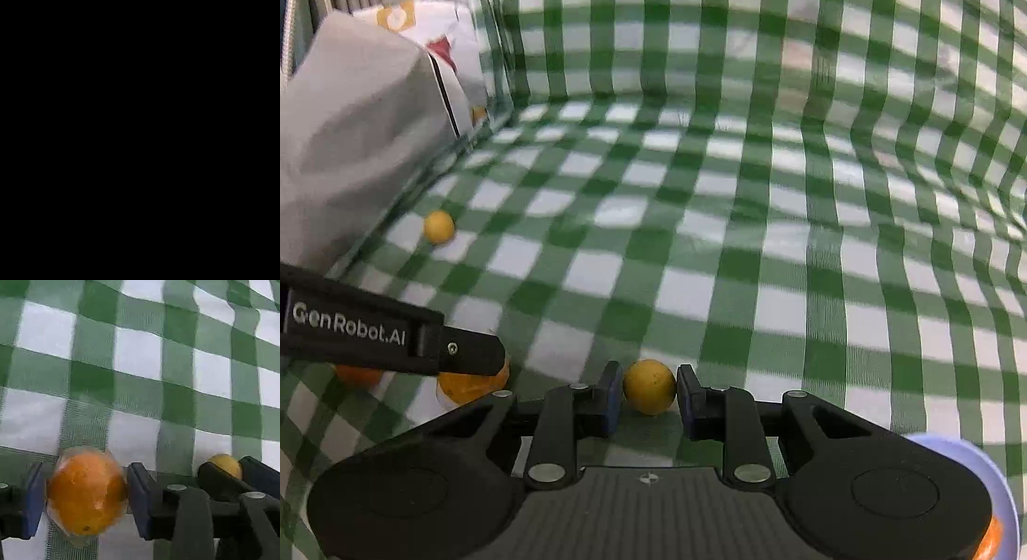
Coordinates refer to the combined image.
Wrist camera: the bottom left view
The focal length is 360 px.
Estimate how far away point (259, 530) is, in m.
0.07
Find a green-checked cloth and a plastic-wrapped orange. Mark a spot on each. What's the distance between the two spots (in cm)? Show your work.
Green-checked cloth: pixel (147, 303), depth ≈ 24.9 cm
Plastic-wrapped orange: pixel (86, 496), depth ≈ 13.4 cm
Gap in the image plane ≈ 10.9 cm
Depth gap = 24.9 - 13.4 = 11.5 cm
Straight-line distance = sqrt(gap in the image plane^2 + depth gap^2) = sqrt(10.9^2 + 11.5^2) = 15.8 cm
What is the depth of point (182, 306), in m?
0.26
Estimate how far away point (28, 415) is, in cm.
19.2
